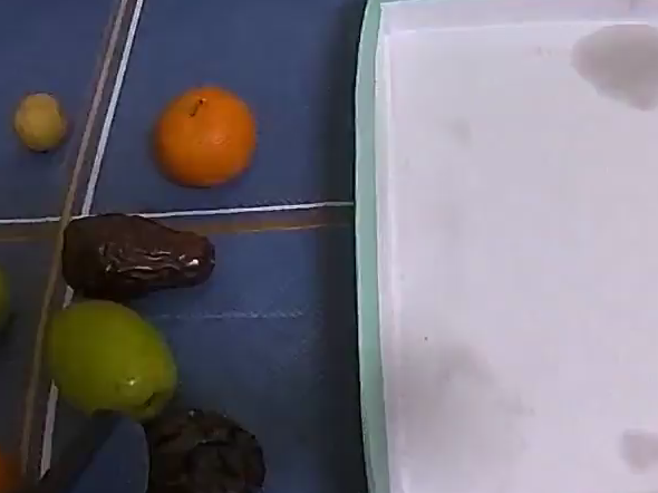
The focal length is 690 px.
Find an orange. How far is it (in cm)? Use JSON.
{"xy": [207, 125], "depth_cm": 23.8}
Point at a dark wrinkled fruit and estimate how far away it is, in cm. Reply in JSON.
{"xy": [207, 467], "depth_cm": 17.1}
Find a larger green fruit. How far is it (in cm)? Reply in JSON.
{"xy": [108, 357], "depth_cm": 18.8}
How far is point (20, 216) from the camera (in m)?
0.253
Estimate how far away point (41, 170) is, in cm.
26.5
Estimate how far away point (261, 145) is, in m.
0.266
